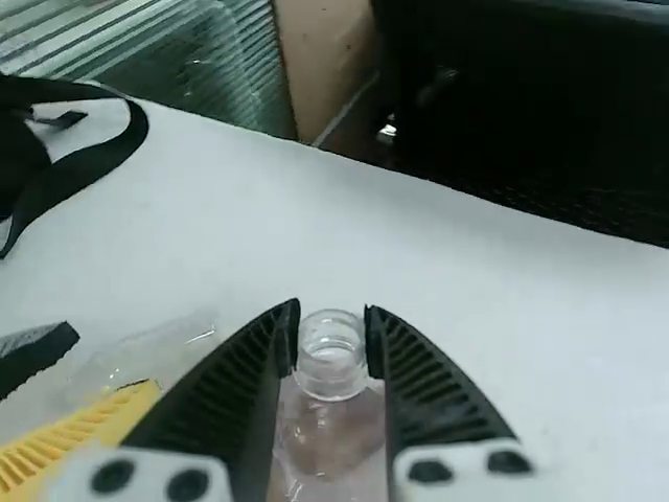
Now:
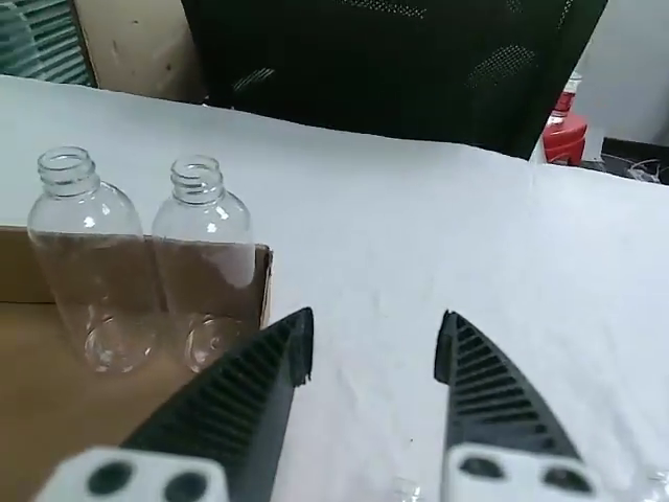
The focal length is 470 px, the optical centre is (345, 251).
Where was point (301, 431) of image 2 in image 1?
out of view
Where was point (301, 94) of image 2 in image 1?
[485, 142]
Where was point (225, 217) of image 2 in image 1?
hidden
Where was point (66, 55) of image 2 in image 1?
[265, 51]
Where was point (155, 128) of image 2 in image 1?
[355, 198]
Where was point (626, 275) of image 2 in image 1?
out of view
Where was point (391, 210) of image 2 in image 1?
[568, 325]
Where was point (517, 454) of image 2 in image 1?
on the gripper
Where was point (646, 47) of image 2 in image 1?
out of view
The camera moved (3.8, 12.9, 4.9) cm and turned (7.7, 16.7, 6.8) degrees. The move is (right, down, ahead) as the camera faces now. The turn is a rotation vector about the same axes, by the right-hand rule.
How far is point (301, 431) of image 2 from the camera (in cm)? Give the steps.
Same point in image 1: out of view, so can't triangulate
Depth by eye ≈ 22.0 cm
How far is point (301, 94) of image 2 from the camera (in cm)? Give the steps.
Same point in image 1: (485, 142)
Lens distortion: small
With the camera's turn undone = (485, 142) rotated by (-7.7, -16.7, -6.8) degrees = (333, 203)
Shift in y = 203 - 94 = 109 px
Pixels from centre = 203 - 251 = -48 px
Depth = (focal length * move down - pixels from centre * move ahead) / shift = (470 * 12.9 - (-48) * 4.9) / 109 = (6063 - (-235.2)) / 109 = 6298.2 / 109 = 57.8 cm
